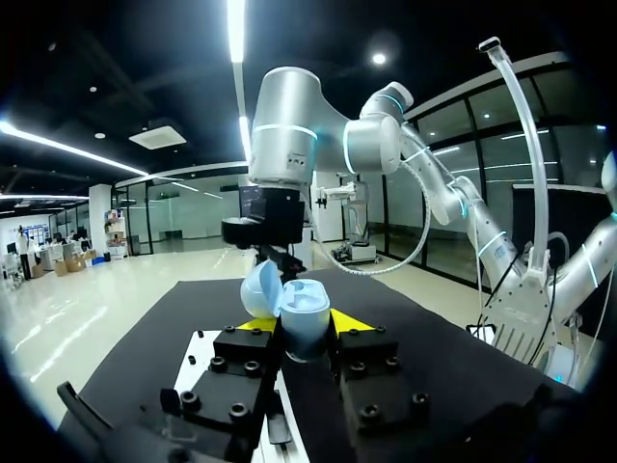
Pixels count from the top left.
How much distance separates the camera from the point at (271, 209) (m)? 0.3
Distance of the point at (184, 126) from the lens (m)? 2.7
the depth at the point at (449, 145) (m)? 2.1
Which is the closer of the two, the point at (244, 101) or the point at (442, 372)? point at (442, 372)
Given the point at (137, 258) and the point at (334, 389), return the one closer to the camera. point at (334, 389)
